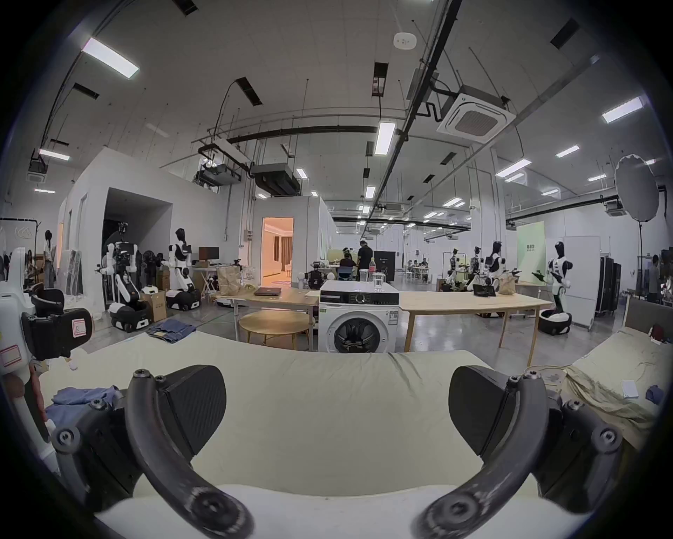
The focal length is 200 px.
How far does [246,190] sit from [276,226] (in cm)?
164.6

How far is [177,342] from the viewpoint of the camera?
0.839m

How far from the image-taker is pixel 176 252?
9.615 feet

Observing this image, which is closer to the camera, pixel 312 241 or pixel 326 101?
pixel 326 101

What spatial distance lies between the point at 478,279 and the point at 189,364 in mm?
5678

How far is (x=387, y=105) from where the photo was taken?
3.737 meters

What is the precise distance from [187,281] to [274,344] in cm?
242.5

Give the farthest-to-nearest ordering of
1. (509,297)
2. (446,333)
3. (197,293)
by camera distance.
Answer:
(197,293)
(446,333)
(509,297)

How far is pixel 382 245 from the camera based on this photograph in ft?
25.716

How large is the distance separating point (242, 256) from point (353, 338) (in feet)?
17.883

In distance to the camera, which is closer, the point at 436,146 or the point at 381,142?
the point at 381,142

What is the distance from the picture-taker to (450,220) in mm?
7565

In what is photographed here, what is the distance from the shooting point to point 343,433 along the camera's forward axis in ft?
1.471

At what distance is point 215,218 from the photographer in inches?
211.75

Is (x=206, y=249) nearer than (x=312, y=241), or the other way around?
(x=206, y=249)

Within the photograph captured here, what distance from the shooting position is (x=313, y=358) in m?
0.947

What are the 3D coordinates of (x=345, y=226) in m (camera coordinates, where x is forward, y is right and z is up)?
(8.110, 0.358, 1.783)

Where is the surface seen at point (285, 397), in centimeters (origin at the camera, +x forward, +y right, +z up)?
(61.0, -18.3, -45.8)

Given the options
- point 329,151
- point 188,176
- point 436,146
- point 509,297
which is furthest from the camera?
point 329,151

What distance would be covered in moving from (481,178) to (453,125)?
4027 millimetres

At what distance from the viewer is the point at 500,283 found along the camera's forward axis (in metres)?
1.815

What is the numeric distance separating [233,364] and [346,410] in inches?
22.10

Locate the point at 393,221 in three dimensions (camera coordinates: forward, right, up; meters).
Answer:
(7.541, 2.271, 1.902)
